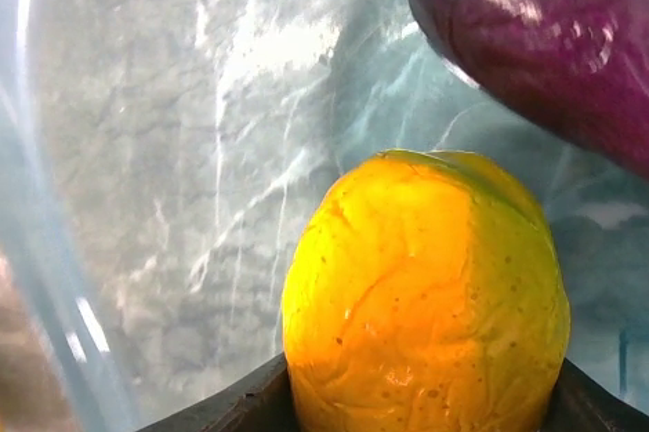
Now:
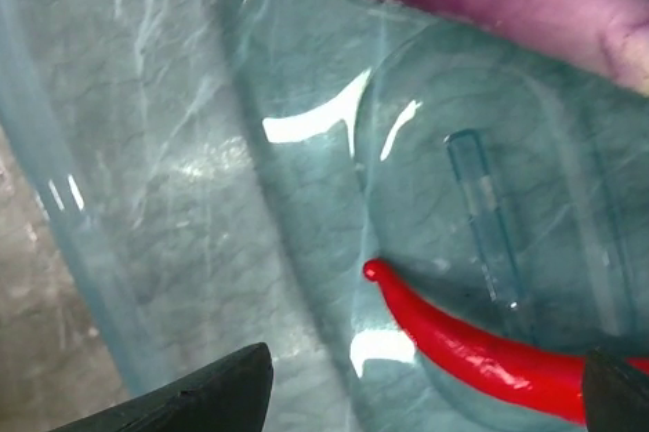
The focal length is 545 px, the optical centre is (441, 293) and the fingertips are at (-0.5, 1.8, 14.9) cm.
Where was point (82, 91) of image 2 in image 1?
[143, 126]
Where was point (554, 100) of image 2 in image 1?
out of view
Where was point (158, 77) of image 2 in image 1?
[241, 133]
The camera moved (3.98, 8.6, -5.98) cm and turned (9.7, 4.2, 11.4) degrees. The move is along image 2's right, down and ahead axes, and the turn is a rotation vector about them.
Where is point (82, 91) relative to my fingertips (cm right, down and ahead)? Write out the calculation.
In image 1: (143, 126)
Lens distortion: small
Without the rotation = (143, 126) rotated by (-9.7, -4.2, -11.4) degrees = (79, 283)
Parallax in y = 283 - 91 = 192 px
Pixels from centre = 283 - 293 = -10 px
Depth = (focal length × move down - pixels from centre × move ahead) / parallax = (545 × 8.6 - (-10) × (-5.98)) / 192 = (4687 - 59.8) / 192 = 4627.2 / 192 = 24.1 cm
Right of the camera ≈ -16.1 cm
Down from the camera ≈ -9.1 cm
Offset = (right, down, depth) - fingertips = (-16.1, -9.1, 24.1) - (-0.5, 1.8, 14.9) = (-15.6, -10.9, 9.2) cm
Between the fingers? no
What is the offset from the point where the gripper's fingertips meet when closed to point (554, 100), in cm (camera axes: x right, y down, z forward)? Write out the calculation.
In image 1: out of view, so can't triangulate
Depth ≈ 21.0 cm
Right of the camera = (x - centre x) × depth / focal length = (554 - 441) × 21.0 / 545 = 4.4 cm
Down from the camera = (y - centre y) × depth / focal length = (100 - 293) × 21.0 / 545 = -7.4 cm
Offset = (right, down, depth) - fingertips = (4.4, -7.4, 21.0) - (-0.5, 1.8, 14.9) = (4.9, -9.2, 6.1) cm
Between the fingers? no
